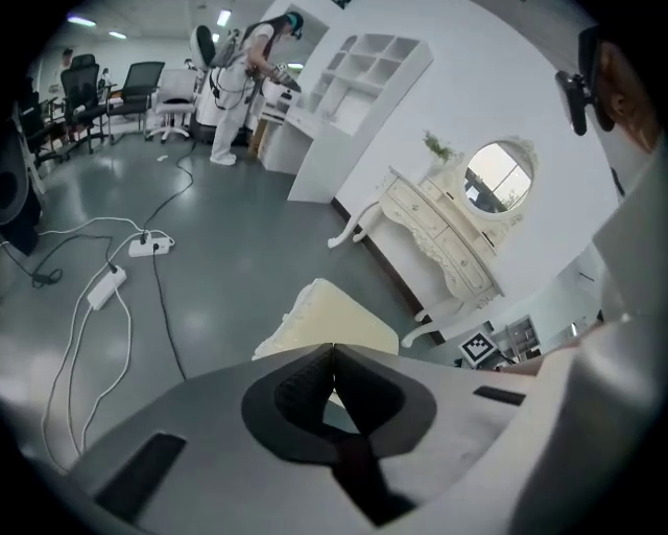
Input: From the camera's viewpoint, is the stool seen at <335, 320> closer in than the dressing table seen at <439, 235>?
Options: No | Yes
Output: Yes
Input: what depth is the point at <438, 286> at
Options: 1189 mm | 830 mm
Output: 1189 mm
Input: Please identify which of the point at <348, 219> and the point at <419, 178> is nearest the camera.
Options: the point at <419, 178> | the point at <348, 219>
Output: the point at <419, 178>
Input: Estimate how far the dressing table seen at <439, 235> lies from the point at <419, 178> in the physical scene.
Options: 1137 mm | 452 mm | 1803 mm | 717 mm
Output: 452 mm
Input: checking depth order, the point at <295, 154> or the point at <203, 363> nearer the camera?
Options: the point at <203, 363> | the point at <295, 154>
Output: the point at <203, 363>
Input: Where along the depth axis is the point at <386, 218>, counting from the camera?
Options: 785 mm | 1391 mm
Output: 1391 mm
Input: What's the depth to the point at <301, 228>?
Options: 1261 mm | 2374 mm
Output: 1261 mm
